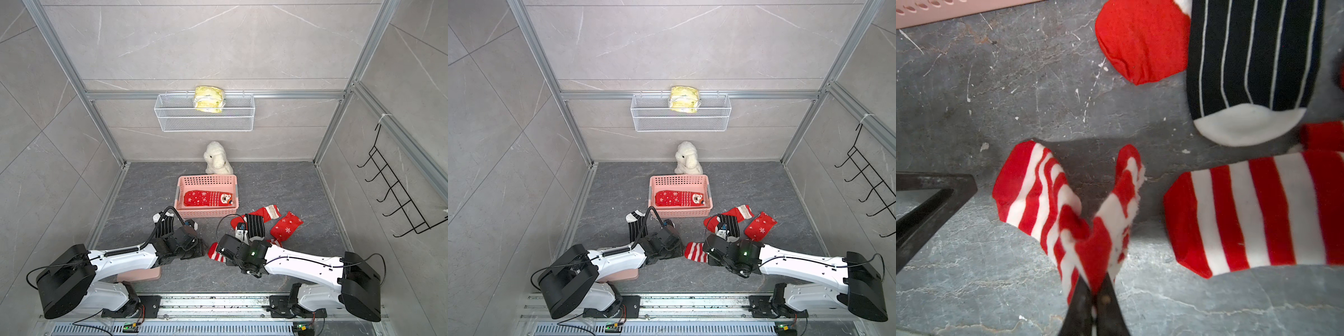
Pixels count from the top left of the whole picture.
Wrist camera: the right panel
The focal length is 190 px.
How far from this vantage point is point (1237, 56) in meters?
0.149

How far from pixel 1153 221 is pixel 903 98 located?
299mm

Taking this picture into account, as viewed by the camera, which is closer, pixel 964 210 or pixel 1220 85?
pixel 1220 85

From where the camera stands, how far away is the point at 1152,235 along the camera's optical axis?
0.169m

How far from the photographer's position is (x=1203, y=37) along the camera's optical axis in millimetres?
153

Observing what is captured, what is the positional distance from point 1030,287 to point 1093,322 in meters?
0.149

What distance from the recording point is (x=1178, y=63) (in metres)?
0.166

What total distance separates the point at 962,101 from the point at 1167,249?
0.805 feet

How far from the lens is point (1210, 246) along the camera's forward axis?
0.162m

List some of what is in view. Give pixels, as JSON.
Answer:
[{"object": "red-and-white striped sock", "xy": [1071, 209]}]

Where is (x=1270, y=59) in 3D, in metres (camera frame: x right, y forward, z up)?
(0.104, 0.147, 0.071)

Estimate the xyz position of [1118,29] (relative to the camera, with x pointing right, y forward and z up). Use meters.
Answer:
(-0.003, 0.163, 0.111)

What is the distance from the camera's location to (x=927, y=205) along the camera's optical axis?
0.367 feet

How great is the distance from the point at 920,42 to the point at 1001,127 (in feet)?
0.457

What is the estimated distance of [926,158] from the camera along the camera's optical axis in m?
0.182

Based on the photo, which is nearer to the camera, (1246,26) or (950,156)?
(1246,26)

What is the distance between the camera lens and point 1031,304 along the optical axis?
0.569 feet
